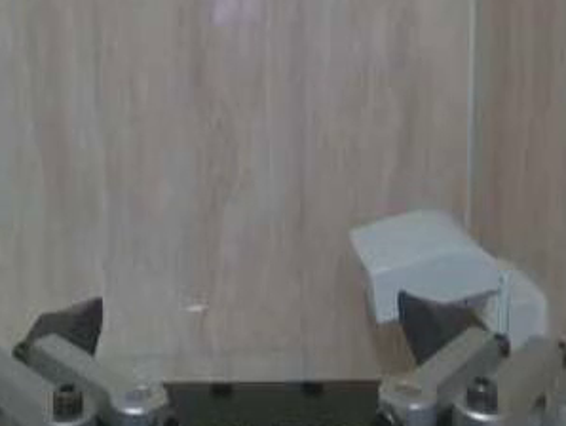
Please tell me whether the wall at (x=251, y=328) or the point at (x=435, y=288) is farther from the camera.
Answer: wall at (x=251, y=328)
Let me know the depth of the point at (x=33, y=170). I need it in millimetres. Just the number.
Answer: 566
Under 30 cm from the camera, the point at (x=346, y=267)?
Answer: no
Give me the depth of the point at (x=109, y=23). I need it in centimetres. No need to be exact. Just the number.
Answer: 56
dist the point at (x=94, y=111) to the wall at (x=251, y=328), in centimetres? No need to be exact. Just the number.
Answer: 22
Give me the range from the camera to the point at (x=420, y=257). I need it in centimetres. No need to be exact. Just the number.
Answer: 52
